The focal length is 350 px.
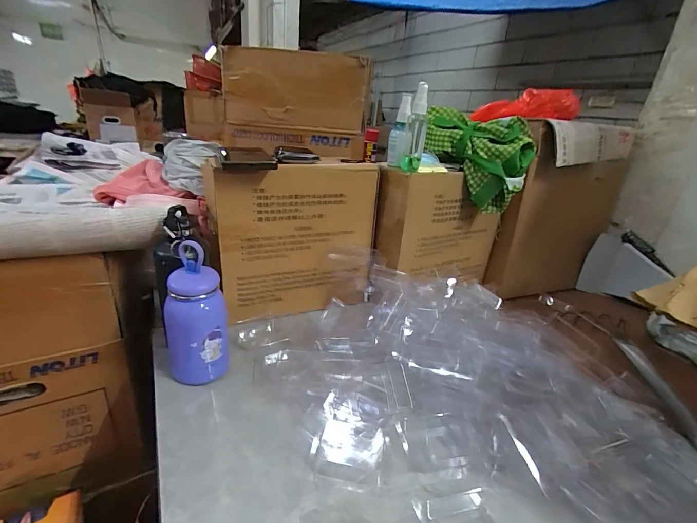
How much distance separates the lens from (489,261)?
0.788 meters

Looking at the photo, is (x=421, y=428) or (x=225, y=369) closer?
(x=421, y=428)

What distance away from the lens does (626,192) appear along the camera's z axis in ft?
2.815

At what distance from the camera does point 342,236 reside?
2.086 feet

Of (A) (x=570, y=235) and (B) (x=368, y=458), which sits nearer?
(B) (x=368, y=458)

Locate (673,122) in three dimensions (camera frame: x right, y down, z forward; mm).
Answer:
(715, -307, 758)

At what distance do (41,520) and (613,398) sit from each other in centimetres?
89.6

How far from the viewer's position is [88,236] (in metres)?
0.455

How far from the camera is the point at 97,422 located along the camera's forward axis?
60.2cm

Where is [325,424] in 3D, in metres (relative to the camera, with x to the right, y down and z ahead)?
(-0.028, 0.198, 0.421)

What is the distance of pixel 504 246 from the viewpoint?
77.0 centimetres

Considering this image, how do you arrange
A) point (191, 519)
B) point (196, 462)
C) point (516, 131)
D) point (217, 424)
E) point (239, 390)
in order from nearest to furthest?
point (191, 519), point (196, 462), point (217, 424), point (239, 390), point (516, 131)

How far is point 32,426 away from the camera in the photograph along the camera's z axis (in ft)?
1.817

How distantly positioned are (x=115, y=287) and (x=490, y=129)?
0.693 m

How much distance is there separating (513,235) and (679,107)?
44.2 cm

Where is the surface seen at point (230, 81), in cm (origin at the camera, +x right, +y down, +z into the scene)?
(-26.5, -40.4, 77.4)

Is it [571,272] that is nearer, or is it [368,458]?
[368,458]

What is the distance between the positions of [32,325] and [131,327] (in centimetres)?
15.1

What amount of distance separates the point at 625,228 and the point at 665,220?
7.5cm

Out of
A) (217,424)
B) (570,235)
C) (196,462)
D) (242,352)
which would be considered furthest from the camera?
(570,235)

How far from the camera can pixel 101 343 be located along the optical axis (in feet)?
1.814

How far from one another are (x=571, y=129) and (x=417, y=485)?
2.269 feet

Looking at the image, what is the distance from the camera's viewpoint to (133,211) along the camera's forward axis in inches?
18.84
